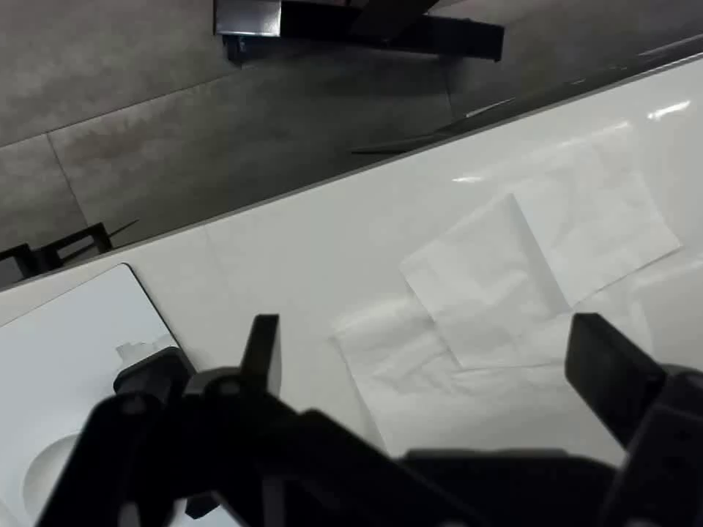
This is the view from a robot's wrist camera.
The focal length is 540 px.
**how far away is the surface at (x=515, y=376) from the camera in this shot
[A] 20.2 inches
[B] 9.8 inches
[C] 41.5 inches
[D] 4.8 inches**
[A] 20.2 inches

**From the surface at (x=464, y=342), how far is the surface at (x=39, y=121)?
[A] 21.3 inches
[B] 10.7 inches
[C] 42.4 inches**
[C] 42.4 inches

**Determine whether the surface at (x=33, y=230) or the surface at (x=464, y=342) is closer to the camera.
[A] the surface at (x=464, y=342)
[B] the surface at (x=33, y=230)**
[A] the surface at (x=464, y=342)

